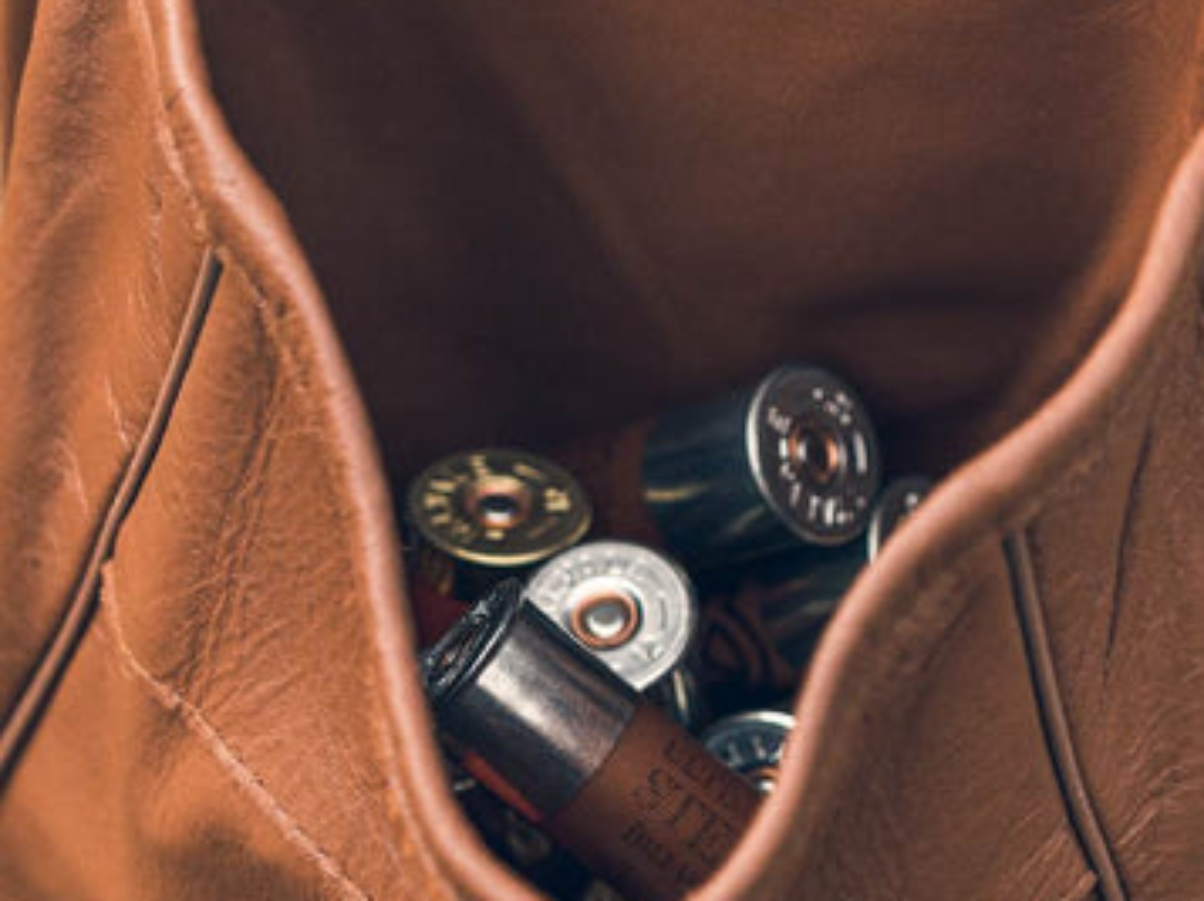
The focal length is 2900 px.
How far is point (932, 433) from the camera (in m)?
0.456
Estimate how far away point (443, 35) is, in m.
0.424
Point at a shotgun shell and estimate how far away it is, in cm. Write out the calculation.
Position in the image: (581, 750)
Edges: (450, 632), (716, 868)
Apparent size = √((716 - 450)² + (868 - 632)²) = 356 px
Actual size ≈ 4.4 cm
Distance = focal length · actual size / apparent size = 2900 · 4.4 / 356 = 35.8 cm
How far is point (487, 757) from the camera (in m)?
0.358
